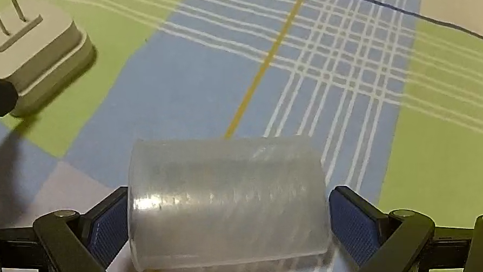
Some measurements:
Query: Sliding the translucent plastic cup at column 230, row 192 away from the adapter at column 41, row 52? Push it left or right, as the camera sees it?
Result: right
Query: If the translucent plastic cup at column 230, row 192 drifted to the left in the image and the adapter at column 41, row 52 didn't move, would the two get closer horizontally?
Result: yes
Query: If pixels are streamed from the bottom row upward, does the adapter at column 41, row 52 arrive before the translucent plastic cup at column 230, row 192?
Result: no
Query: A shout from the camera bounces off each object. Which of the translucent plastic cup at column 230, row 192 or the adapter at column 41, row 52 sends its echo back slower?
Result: the adapter
